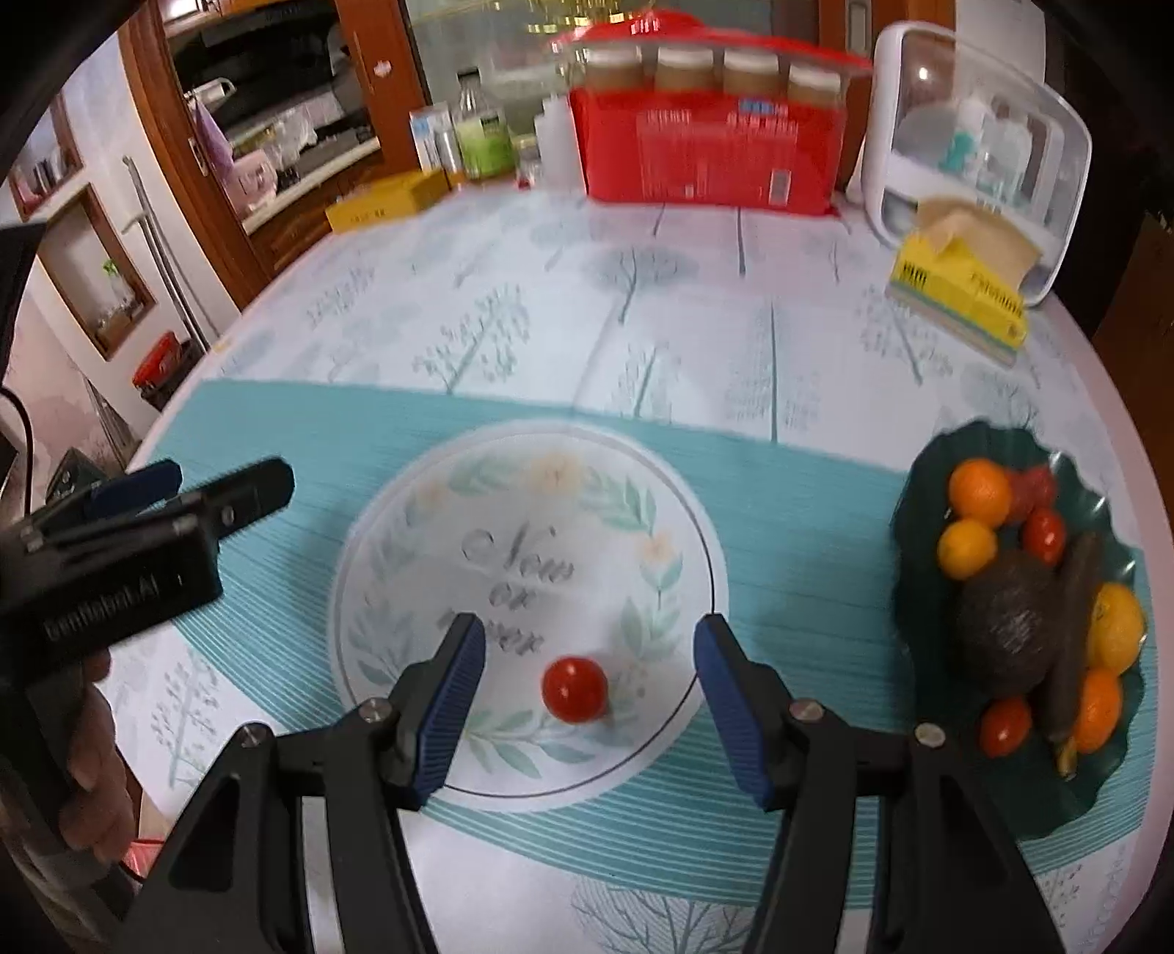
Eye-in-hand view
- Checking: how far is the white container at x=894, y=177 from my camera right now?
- 27.7 centimetres.
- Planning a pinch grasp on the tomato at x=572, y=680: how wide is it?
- 2.5 centimetres.
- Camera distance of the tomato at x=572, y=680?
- 16.1 centimetres.
